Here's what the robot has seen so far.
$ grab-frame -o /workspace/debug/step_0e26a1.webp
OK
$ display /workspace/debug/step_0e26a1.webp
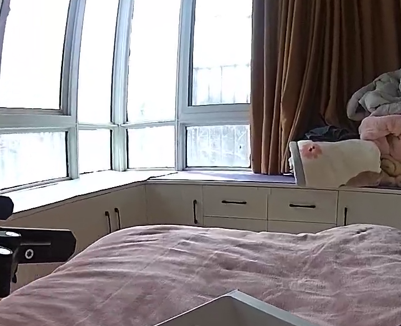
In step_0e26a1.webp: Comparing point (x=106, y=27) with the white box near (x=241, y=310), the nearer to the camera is the white box near (x=241, y=310).
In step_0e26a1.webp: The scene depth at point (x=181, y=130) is 2.53 m.
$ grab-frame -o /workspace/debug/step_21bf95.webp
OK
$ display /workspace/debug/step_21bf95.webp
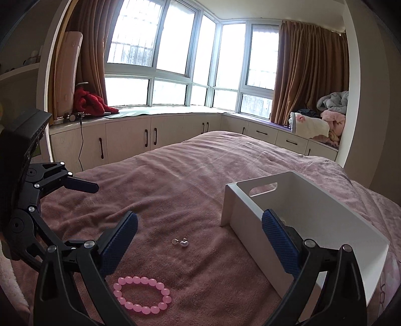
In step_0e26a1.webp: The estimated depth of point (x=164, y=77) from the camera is 2.62 m.
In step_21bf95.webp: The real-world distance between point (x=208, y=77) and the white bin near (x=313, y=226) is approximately 2.68 m.
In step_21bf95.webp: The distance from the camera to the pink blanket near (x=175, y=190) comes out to 0.36 m.
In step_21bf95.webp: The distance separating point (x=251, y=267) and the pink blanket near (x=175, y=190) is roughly 0.24 m.
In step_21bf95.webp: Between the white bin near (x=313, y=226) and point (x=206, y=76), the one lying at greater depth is point (x=206, y=76).
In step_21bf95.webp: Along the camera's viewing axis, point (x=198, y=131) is 1.53 m out.
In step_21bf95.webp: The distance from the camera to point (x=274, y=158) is 0.60 m.
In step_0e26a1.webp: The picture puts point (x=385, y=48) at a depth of 1.92 m.
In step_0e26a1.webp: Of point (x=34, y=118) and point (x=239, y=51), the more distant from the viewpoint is point (x=239, y=51).
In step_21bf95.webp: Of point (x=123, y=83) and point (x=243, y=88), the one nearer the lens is point (x=123, y=83).
